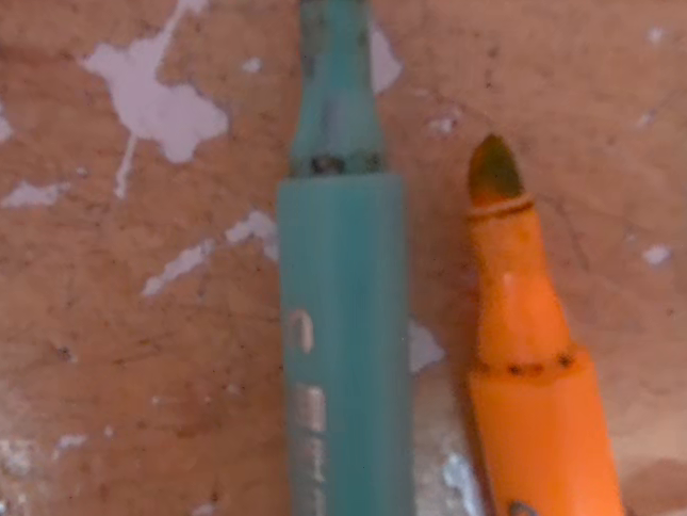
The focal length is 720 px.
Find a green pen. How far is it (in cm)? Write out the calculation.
Position in the image: (341, 193)
Opposite edges: (289, 442), (411, 437)
Size in pixels = √((411 − 289)² + (442 − 437)²) = 122 px
True size ≈ 1.4 cm
Distance from the camera = focal length × true size ÷ size in pixels = 720 × 1.4 ÷ 122 = 8.3 cm
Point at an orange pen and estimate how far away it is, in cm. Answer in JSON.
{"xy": [539, 415], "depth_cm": 8.5}
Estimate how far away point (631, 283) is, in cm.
9.7
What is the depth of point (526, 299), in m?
0.085
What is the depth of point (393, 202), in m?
0.082
